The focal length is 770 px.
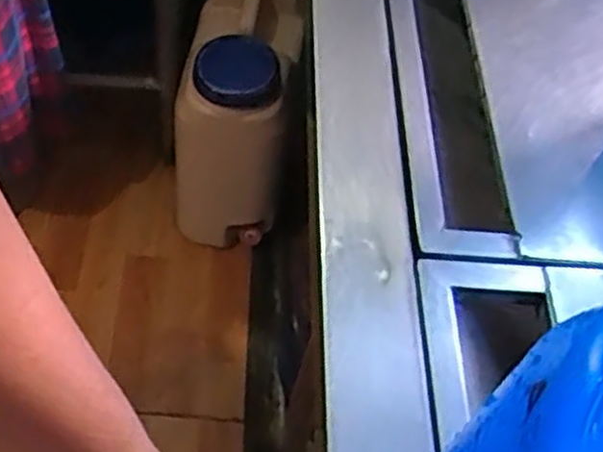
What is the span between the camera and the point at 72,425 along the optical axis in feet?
1.169

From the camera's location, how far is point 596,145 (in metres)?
0.776

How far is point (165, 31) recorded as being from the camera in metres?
1.207

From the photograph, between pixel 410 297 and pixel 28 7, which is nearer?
pixel 410 297

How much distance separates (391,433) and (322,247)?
16.3cm

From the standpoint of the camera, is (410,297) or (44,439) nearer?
(44,439)

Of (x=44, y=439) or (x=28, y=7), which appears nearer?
(x=44, y=439)

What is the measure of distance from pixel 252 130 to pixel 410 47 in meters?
0.321

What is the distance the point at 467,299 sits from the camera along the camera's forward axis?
69.6 centimetres

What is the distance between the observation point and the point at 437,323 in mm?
669

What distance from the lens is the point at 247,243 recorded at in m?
1.403

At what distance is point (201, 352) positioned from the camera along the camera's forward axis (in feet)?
4.459

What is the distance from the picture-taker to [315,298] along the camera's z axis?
0.704 m

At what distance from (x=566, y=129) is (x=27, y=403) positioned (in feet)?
1.994

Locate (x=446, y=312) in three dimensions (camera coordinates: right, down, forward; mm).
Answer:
(117, 70, 671)

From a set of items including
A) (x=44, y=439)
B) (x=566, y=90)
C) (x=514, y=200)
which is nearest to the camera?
(x=44, y=439)

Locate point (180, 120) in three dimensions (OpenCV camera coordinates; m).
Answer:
(-0.189, -0.164, 1.180)

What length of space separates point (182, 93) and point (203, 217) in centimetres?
28.6

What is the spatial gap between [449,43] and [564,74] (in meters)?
0.206

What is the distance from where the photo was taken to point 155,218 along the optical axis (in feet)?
4.827

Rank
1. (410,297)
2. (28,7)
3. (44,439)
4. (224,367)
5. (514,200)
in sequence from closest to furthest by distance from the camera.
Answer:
(44,439) → (410,297) → (514,200) → (28,7) → (224,367)

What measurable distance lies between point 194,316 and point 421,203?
75.6cm

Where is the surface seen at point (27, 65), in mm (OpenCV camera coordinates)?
(-379, -222, 1016)
